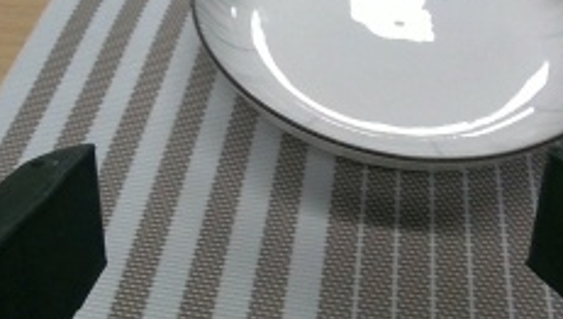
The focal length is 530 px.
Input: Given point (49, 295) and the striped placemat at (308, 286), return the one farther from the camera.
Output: the striped placemat at (308, 286)
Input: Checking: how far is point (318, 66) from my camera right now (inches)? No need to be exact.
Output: 9 inches
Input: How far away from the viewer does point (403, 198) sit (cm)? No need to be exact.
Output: 20 centimetres
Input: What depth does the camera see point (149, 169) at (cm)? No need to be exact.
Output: 21 centimetres
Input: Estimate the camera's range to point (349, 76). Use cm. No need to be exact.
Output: 23 centimetres
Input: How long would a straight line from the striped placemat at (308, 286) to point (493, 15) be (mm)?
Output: 158 millimetres
